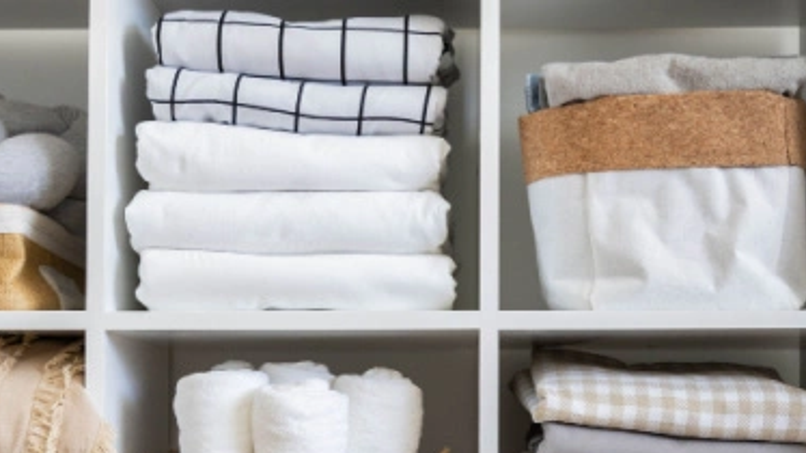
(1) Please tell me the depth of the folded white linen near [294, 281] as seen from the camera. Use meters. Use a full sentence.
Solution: The estimated depth of the folded white linen near [294, 281] from the camera is 1.690 m.
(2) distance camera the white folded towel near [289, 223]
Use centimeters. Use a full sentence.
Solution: The white folded towel near [289, 223] appears at a camera distance of 169.2 cm.
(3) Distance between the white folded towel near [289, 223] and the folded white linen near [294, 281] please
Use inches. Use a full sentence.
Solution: The white folded towel near [289, 223] and the folded white linen near [294, 281] sit about 2.0 in from each other.
